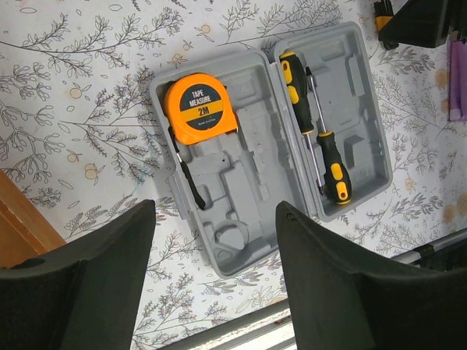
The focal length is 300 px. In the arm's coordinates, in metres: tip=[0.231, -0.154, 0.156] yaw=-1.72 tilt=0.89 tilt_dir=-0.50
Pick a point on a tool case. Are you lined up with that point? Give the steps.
Tool case: at (246, 170)
Going straight down, the gripper lands at: (156, 180)
Error right in the image ≈ 0.088 m
Error up in the image ≈ 0.007 m
Image right, in the arm's axes = (cos(yaw), sin(yaw)) = (cos(-1.72), sin(-1.72)) = (-0.149, -0.989)
Image up, in the arm's axes = (-sin(yaw), cos(yaw)) = (0.989, -0.149)
Move = error right × image right + error up × image up = 0.088 × (-0.149, -0.989) + 0.007 × (0.989, -0.149) = (-0.006, -0.088) m
New position = tip + move = (0.231, -0.154) + (-0.006, -0.088) = (0.225, -0.242) m
Distance to move = √((-0.006)² + (-0.088)²) = 0.088 m
Lined up (within 0.02 m)? 0.088 ≥ 0.02, so no
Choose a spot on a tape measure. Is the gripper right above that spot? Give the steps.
Tape measure: at (198, 107)
Going straight down, the gripper lands at: (156, 180)
Error right in the image ≈ 0.032 m
Error up in the image ≈ 0.064 m
Image right, in the arm's axes = (cos(yaw), sin(yaw)) = (cos(-1.72), sin(-1.72)) = (-0.149, -0.989)
Image up, in the arm's axes = (-sin(yaw), cos(yaw)) = (0.989, -0.149)
Move = error right × image right + error up × image up = 0.032 × (-0.149, -0.989) + 0.064 × (0.989, -0.149) = (0.059, -0.041) m
New position = tip + move = (0.231, -0.154) + (0.059, -0.041) = (0.290, -0.195) m
Distance to move = √(0.059² + (-0.041)²) = 0.072 m
Lined up (within 0.02 m)? 0.072 ≥ 0.02, so no
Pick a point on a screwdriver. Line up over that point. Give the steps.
Screwdriver: at (338, 184)
Going straight down, the gripper lands at: (156, 180)
Error right in the image ≈ 0.194 m
Error up in the image ≈ -0.009 m
Image right, in the arm's axes = (cos(yaw), sin(yaw)) = (cos(-1.72), sin(-1.72)) = (-0.149, -0.989)
Image up, in the arm's axes = (-sin(yaw), cos(yaw)) = (0.989, -0.149)
Move = error right × image right + error up × image up = 0.194 × (-0.149, -0.989) + (-0.009) × (0.989, -0.149) = (-0.038, -0.191) m
New position = tip + move = (0.231, -0.154) + (-0.038, -0.191) = (0.193, -0.345) m
Distance to move = √((-0.038)² + (-0.191)²) = 0.195 m
Lined up already (within 0.02 m)? 0.195 ≥ 0.02, so no
